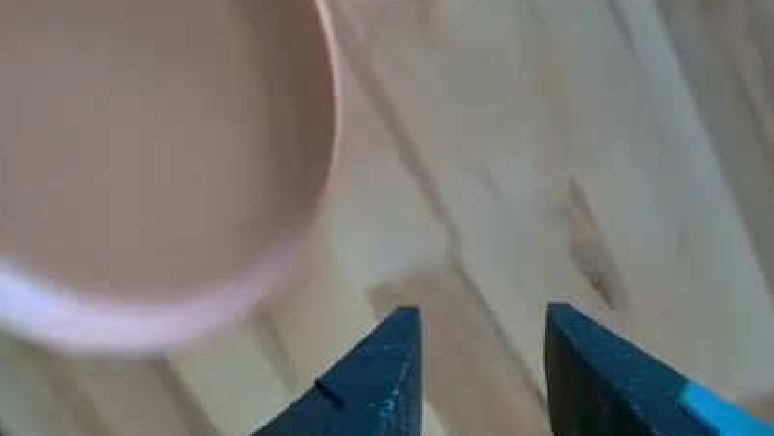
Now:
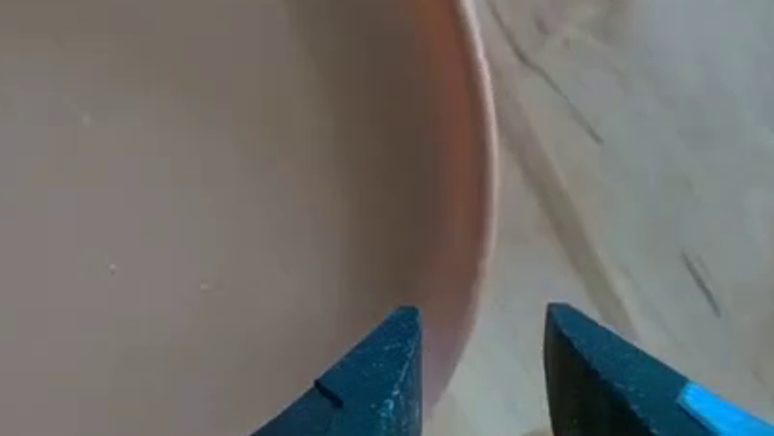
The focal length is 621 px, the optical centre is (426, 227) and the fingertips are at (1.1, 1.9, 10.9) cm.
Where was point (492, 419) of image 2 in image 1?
[364, 262]
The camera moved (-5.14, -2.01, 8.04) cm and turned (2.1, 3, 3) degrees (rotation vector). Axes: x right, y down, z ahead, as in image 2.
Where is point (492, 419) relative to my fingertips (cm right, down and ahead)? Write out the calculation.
In image 1: (364, 262)
Lens distortion: small
Corrected for the turn = (364, 262) rotated by (-2.1, -3, -3) degrees = (333, 289)
Shift in x = 333 - 492 = -159 px
Pixels from centre = 333 - 426 = -93 px
Depth = (focal length * move right - pixels from centre * move ahead) / shift = (621 * (-5.14) - (-93) * 8.04) / (-159) = (-3191.94 - (-747.72)) / (-159) = -2444.22 / (-159) = 15.4 cm
Right of the camera = (x - centre x) * depth / focal length = (492 - 426) * 15.4 / 621 = 1.6 cm
Down from the camera = (y - centre y) * depth / focal length = (419 - 227) * 15.4 / 621 = 4.8 cm
Offset = (right, down, depth) - fingertips = (1.6, 4.8, 15.4) - (1.1, 1.9, 10.9) = (0.5, 2.9, 4.5) cm
Between the fingers? no
